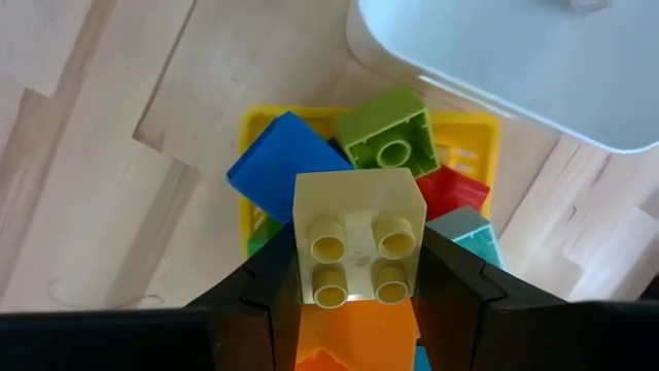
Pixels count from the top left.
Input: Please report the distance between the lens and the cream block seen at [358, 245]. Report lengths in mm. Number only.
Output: 84
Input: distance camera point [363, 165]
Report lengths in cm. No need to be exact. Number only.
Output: 13
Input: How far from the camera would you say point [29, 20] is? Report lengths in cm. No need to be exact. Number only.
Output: 17
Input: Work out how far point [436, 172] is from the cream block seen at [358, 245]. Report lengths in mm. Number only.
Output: 70
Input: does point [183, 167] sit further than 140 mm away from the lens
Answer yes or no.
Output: Yes
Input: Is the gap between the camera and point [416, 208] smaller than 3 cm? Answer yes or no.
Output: No
